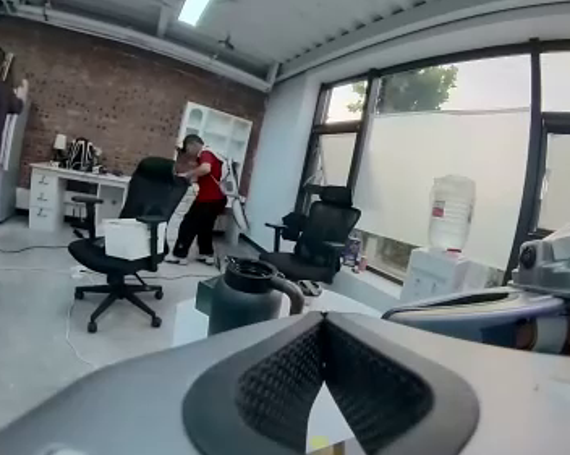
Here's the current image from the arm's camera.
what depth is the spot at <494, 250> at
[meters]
1.440

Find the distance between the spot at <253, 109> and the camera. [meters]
3.685

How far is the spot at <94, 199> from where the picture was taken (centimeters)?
146.2

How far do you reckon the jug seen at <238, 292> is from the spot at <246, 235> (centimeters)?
363.9

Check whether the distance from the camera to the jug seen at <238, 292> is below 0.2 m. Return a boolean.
False

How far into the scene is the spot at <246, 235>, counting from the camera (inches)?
158.5

